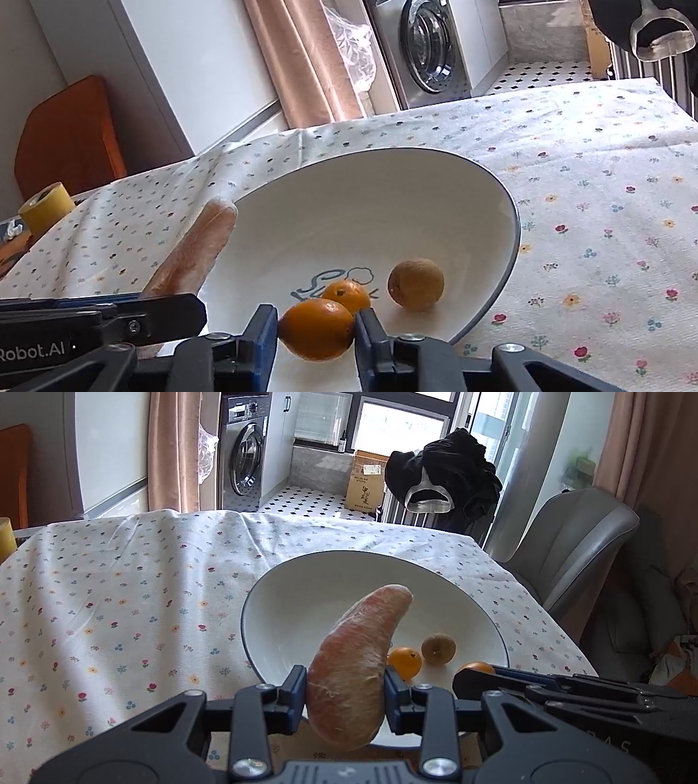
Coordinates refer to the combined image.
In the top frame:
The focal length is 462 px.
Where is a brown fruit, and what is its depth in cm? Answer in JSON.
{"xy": [416, 284], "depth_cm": 21.2}
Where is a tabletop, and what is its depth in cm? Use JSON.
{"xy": [646, 230], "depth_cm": 20.5}
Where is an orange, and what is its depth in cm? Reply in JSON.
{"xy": [317, 331], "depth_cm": 12.9}
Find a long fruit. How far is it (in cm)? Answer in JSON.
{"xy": [198, 255], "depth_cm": 19.4}
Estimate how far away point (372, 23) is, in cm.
156.2
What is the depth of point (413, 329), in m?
0.21
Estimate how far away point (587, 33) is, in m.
1.89
